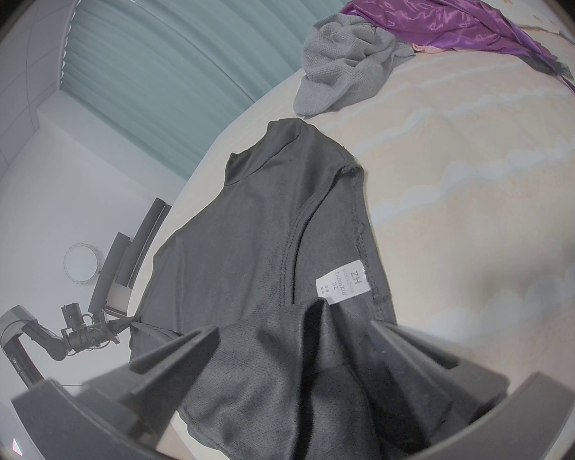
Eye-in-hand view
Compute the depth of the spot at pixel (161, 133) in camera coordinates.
Approx. 1.777 meters.
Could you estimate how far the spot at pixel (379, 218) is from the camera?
Approx. 0.107 meters.
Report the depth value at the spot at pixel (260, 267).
Approx. 0.151 meters.
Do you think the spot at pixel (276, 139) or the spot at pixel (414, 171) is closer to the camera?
The spot at pixel (414, 171).
